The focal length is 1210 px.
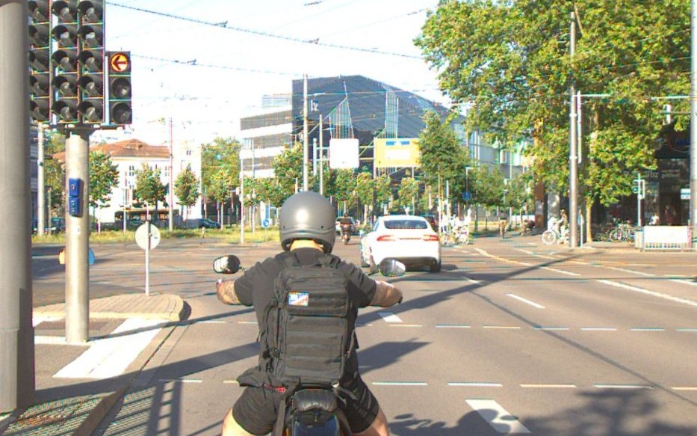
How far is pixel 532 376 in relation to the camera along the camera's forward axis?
38.6 ft

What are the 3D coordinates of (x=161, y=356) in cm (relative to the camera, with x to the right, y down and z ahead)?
(-198, 140, 1275)

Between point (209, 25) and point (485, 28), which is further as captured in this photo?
point (485, 28)

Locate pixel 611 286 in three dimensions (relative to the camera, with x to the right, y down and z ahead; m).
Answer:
(5.60, 1.39, 26.01)

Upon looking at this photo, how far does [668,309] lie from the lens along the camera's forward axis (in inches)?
798

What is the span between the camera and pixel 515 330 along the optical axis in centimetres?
1660

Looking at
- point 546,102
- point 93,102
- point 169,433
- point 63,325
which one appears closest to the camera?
point 169,433

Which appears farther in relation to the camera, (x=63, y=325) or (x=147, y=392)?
(x=63, y=325)

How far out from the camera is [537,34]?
2461 inches

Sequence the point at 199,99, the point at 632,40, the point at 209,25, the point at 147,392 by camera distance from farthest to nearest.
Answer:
the point at 632,40 > the point at 199,99 > the point at 209,25 > the point at 147,392

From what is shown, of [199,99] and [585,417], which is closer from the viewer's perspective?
[585,417]

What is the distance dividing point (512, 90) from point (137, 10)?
3872 cm

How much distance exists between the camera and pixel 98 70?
44.6ft

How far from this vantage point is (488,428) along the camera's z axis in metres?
8.88

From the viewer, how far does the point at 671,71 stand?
214 ft

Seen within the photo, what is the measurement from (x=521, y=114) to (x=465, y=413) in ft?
188

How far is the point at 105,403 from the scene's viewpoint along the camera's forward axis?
350 inches

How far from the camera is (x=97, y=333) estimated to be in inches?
591

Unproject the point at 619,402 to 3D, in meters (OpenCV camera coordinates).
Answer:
(2.25, 1.46, 10.14)

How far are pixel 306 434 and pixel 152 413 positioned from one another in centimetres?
472

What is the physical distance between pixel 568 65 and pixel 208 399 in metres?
53.1

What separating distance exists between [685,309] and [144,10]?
16.0 meters

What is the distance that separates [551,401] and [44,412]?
13.9ft
